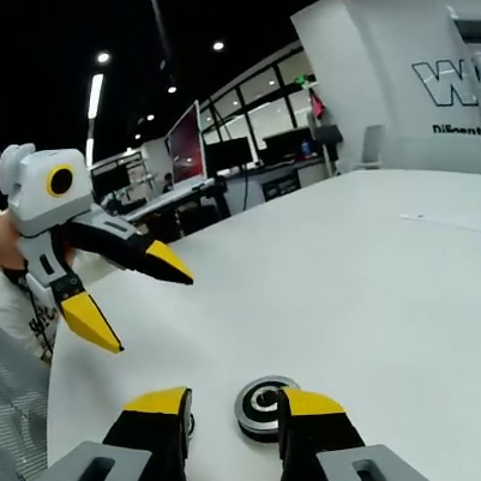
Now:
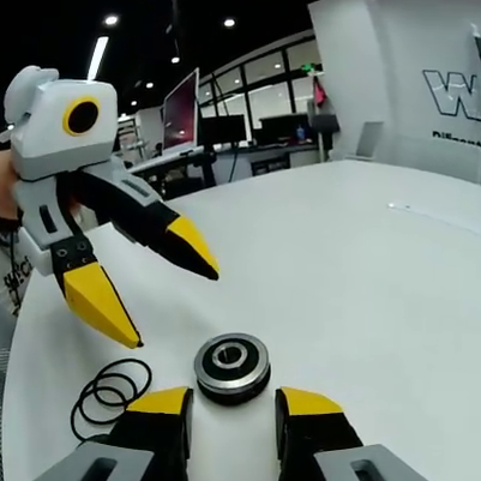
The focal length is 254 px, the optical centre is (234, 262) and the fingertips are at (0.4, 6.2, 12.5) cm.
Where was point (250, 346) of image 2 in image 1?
[281, 386]
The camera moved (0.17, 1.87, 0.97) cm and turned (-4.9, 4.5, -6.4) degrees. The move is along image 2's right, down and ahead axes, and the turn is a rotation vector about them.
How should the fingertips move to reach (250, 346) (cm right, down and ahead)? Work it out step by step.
Same point in image 1: (281, 386)
Lens distortion: too large to triangulate
Estimated depth ≈ 13.7 cm
Right of the camera ≈ 0.9 cm
Down from the camera ≈ 4.7 cm
Offset = (right, down, depth) − fingertips = (0.9, 4.7, 13.7) − (0.4, 6.2, 12.5) = (0.5, -1.5, 1.2) cm
Would closing now pinch that exact spot? maybe
